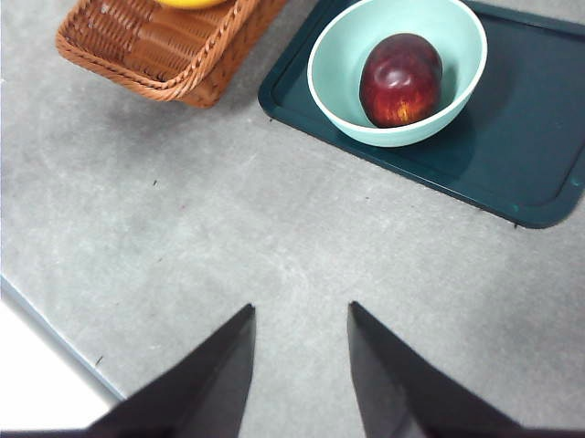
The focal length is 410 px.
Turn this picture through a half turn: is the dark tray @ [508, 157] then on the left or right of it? Left.
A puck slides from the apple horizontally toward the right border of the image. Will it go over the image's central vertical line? No.
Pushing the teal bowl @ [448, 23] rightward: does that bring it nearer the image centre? No.
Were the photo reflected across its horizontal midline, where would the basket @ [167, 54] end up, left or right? Left.
